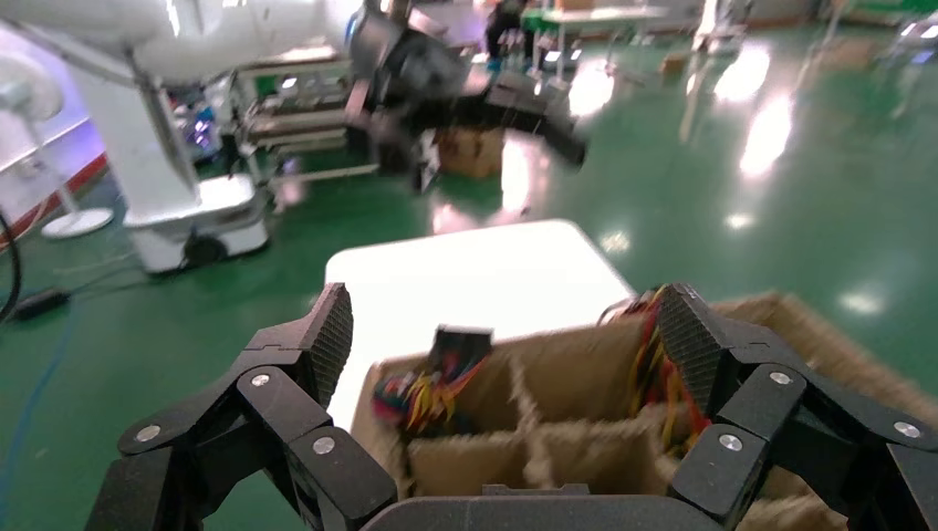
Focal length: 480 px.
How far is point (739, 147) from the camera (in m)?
3.519
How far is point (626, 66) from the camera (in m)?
5.657
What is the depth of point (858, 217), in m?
2.652
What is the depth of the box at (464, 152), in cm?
331.4
